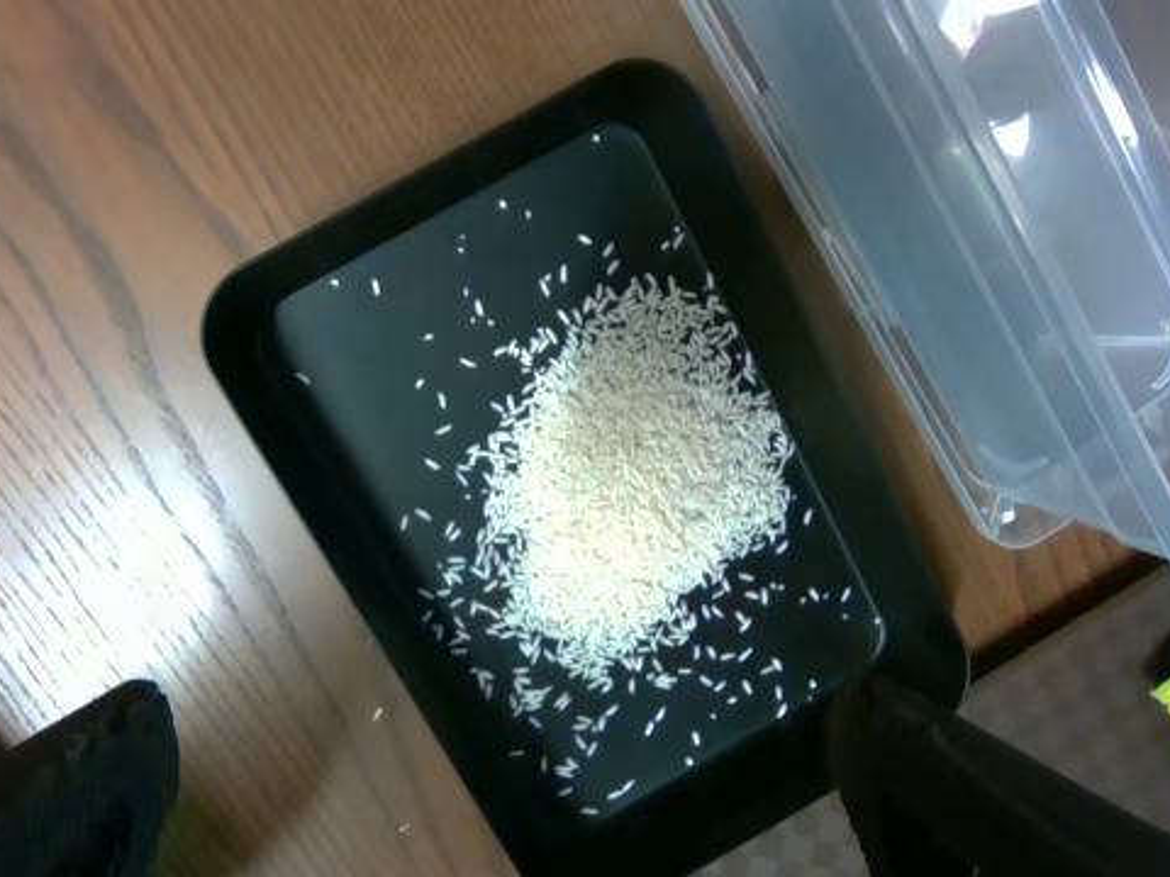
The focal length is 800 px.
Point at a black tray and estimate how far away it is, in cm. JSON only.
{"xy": [608, 162], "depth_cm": 29.8}
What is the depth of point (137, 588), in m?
0.302
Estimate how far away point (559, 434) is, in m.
0.307
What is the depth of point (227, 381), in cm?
27.9
